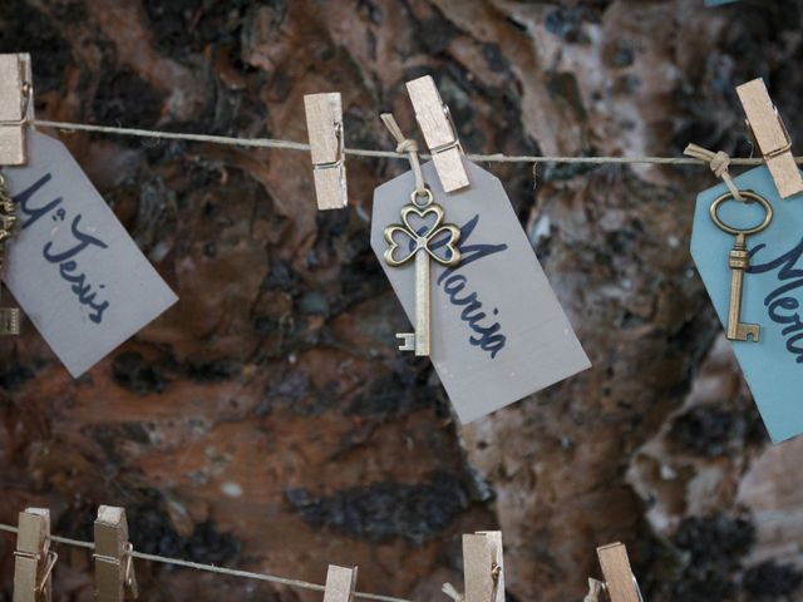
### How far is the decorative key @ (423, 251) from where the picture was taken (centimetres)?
45.7 cm

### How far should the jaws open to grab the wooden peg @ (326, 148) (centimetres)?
1.0 cm

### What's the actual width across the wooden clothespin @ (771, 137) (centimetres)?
1.0 cm

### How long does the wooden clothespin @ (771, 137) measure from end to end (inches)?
1.4 in

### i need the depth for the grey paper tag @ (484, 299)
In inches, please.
18.0 in

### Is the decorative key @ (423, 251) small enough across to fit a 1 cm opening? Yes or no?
no

